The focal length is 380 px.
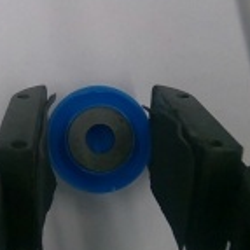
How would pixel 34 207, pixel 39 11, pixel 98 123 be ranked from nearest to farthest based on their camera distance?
pixel 34 207 < pixel 98 123 < pixel 39 11

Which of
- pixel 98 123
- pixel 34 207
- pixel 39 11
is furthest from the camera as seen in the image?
pixel 39 11

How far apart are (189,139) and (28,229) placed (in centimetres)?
3.5

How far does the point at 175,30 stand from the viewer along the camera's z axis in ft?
0.39

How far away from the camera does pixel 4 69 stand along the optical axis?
0.363 feet

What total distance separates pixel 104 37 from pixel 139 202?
0.05 meters

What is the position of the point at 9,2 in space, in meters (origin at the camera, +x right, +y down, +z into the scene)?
(-0.036, -0.038, 0.111)

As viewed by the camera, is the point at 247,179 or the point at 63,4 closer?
the point at 247,179

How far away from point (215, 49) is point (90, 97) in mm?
49

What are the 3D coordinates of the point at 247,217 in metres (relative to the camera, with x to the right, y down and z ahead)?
(0.020, 0.015, 0.068)

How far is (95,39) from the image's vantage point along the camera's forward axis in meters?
0.12

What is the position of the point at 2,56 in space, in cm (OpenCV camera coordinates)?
(-3.7, -2.1, 11.1)

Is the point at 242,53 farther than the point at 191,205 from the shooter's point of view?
Yes

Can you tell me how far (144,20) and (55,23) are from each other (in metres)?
0.03

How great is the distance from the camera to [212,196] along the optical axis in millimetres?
73

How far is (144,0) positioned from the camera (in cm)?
11.8

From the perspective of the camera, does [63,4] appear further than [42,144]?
Yes

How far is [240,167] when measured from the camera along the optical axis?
0.07 metres

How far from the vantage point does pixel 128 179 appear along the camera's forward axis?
9.4 centimetres

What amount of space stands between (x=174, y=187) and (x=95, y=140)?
0.02 metres

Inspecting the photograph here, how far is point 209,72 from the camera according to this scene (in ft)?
0.39

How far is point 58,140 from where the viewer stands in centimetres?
9.1
